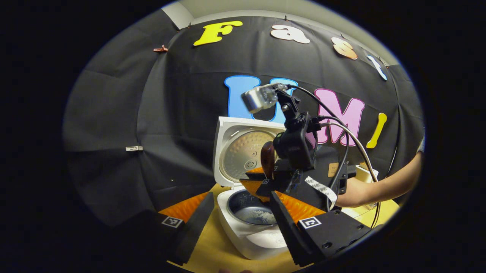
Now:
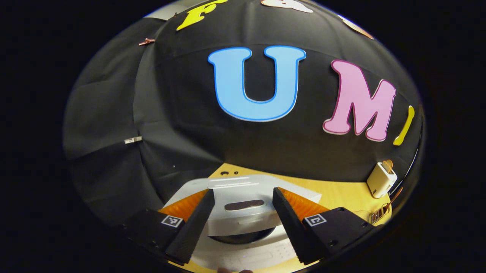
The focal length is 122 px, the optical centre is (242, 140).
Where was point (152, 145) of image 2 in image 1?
[152, 157]
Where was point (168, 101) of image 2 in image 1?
[176, 115]
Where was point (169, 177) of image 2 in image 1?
[167, 191]
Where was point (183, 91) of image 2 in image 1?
[195, 108]
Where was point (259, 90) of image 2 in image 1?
[263, 113]
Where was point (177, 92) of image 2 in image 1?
[188, 108]
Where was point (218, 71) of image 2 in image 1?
[232, 94]
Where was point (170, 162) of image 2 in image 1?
[169, 176]
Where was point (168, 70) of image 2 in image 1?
[180, 86]
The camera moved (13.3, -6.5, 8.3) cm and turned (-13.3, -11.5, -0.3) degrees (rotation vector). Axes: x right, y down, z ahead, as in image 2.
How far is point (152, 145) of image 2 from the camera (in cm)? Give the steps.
Same point in image 1: (152, 157)
Lens distortion: too large to triangulate
Depth by eye ≈ 56.8 cm
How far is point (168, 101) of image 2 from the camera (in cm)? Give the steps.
Same point in image 1: (176, 115)
Lens distortion: too large to triangulate
Depth by eye ≈ 50.0 cm
